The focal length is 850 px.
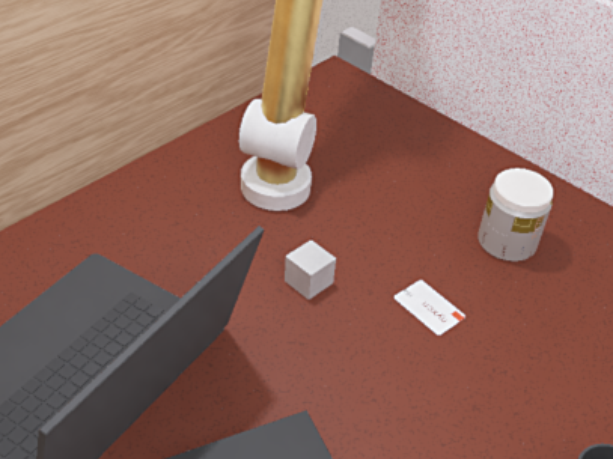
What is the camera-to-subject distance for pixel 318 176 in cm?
133.0

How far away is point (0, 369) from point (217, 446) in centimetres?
28.4

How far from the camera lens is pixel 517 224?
116.2cm

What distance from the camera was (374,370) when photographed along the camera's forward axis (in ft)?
3.450

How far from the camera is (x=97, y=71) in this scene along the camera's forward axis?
1.304 meters

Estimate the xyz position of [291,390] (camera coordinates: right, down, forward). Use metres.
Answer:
(-0.018, 0.196, 1.022)

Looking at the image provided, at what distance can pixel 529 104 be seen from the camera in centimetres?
151.8

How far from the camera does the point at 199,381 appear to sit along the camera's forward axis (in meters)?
1.025

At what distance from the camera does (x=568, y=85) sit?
56.83 inches

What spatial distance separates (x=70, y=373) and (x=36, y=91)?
1.462ft

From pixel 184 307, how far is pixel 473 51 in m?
0.912

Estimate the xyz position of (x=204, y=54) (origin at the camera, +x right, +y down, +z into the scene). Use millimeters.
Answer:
(-172, -295, 1464)

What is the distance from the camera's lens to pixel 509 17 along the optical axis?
146.3cm

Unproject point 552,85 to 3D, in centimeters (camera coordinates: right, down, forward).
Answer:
(42.7, -25.2, 146.6)

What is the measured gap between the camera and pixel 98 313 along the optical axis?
3.541 ft
